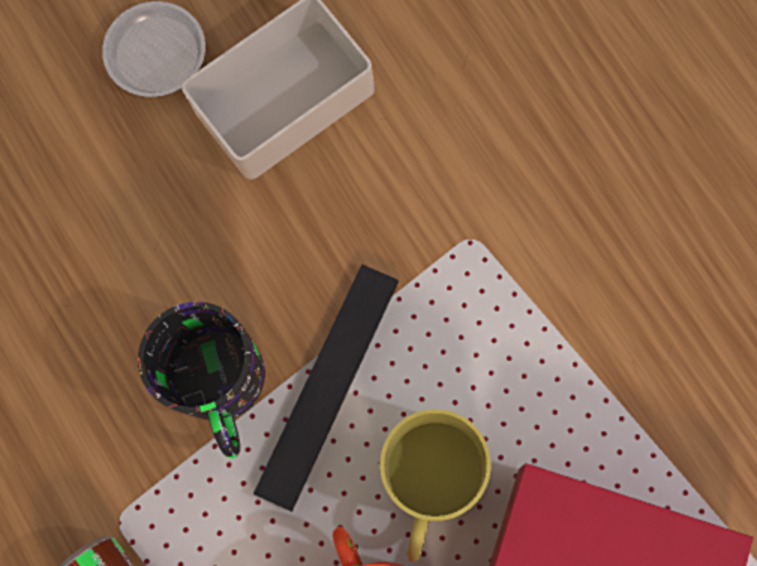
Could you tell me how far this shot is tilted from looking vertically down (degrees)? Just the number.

14

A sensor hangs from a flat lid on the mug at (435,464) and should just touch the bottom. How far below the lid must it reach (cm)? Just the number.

6.3

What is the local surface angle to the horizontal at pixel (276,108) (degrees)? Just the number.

0

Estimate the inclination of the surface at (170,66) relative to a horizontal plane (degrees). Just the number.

0

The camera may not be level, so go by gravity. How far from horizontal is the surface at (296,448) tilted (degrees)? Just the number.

0

